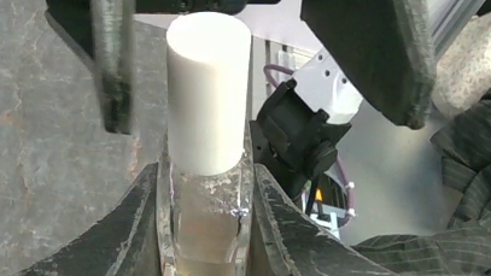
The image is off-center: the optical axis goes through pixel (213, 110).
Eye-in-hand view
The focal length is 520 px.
Q1. Where is the bottle located with respect to the camera? Answer as x, y, z in millimeters, with axes x right, y down, z forward.
A1. (-1, 14, 111)

